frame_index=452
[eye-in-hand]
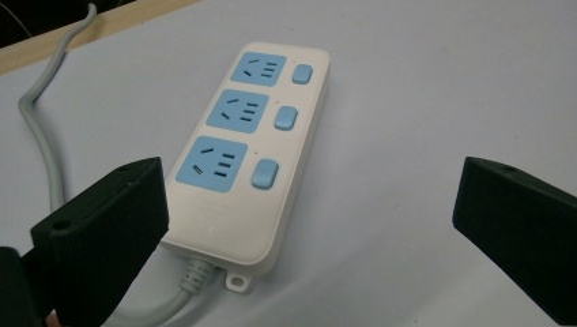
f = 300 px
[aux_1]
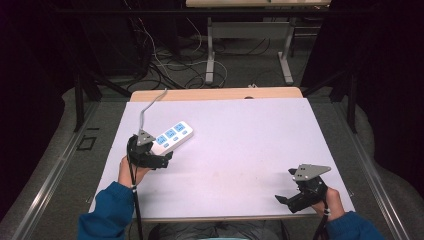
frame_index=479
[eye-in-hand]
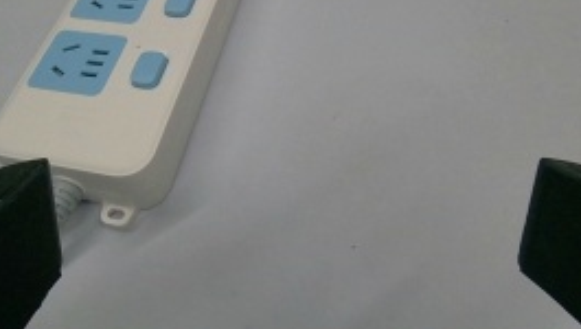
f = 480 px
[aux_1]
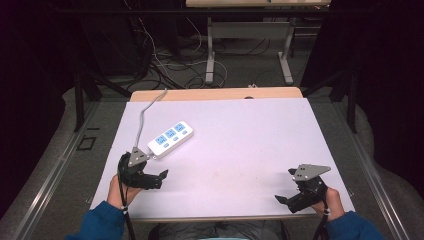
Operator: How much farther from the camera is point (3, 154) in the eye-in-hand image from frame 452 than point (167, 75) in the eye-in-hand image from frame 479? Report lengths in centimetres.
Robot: 3.5 centimeters.
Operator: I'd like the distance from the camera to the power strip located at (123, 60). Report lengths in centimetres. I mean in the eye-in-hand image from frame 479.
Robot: 19.5 centimeters.
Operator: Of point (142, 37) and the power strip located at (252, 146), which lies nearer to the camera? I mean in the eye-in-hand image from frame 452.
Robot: The power strip located at (252, 146).
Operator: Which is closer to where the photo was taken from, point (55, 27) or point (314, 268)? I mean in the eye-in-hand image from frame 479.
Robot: Point (314, 268).
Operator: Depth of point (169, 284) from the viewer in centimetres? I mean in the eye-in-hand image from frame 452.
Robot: 16.5 centimeters.
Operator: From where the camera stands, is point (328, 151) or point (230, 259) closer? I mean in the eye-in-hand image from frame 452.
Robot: Point (230, 259).
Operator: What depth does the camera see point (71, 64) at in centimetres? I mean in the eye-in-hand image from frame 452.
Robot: 28.3 centimeters.
